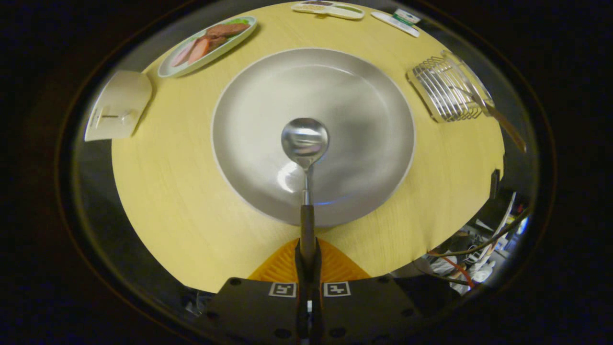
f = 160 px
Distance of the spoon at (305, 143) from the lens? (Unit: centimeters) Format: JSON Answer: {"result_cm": 14.6}
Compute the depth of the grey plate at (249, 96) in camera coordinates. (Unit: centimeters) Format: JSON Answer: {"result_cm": 13.6}
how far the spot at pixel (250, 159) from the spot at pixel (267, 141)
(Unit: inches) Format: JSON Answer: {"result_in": 1.1}
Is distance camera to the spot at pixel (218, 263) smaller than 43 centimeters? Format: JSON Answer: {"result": true}
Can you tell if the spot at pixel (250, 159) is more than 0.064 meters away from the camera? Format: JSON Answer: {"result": true}
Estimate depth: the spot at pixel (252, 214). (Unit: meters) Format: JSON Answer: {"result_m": 0.169}
